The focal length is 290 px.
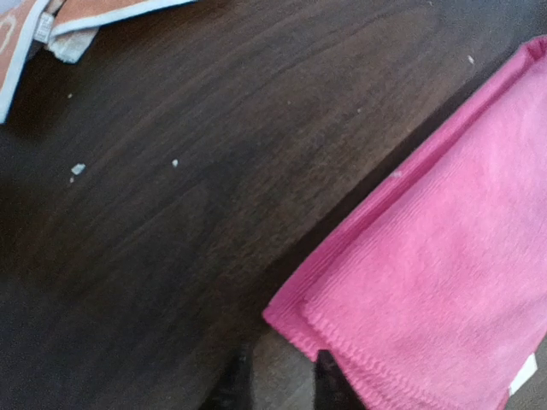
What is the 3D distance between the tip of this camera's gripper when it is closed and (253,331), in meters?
0.029

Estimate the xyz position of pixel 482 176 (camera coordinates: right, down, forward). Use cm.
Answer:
(10.5, -1.9, 12.4)

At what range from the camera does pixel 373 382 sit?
0.110m

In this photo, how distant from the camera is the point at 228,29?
0.137 metres

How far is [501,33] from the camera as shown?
0.160 m

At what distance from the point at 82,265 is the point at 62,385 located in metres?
0.072

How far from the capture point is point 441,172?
0.125 m

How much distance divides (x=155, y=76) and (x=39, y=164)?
82mm

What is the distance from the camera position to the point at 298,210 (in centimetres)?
12.7

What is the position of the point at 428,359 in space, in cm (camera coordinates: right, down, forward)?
(6.9, 6.8, 11.1)

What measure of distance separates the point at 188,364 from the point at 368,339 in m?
0.081

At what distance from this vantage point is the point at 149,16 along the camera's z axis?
0.443ft

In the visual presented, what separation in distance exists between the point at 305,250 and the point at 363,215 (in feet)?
0.102

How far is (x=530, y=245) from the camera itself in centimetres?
11.8

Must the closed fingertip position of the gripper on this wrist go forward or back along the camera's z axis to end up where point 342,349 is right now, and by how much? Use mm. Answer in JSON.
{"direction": "forward", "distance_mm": 18}

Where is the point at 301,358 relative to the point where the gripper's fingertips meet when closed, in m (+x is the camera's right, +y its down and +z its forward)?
(0.008, 0.013, 0.026)

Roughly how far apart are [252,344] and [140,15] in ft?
0.643

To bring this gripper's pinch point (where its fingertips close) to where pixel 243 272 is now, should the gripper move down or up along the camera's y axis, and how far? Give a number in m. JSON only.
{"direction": "up", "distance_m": 0.027}

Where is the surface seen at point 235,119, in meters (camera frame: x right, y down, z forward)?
(-0.022, -0.045, 0.130)

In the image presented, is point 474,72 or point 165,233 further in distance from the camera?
point 474,72

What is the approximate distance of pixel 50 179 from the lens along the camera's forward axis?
0.119m

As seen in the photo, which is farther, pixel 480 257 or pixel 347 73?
pixel 347 73

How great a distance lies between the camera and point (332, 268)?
0.118m

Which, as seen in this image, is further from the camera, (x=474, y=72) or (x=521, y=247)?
(x=474, y=72)

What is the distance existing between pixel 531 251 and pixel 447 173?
0.232ft
